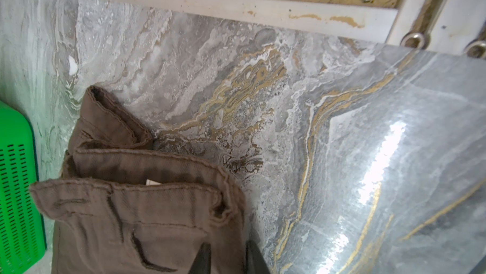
Hey, is the green basket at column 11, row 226 within 900 millimetres of your fingertips right now?
Yep
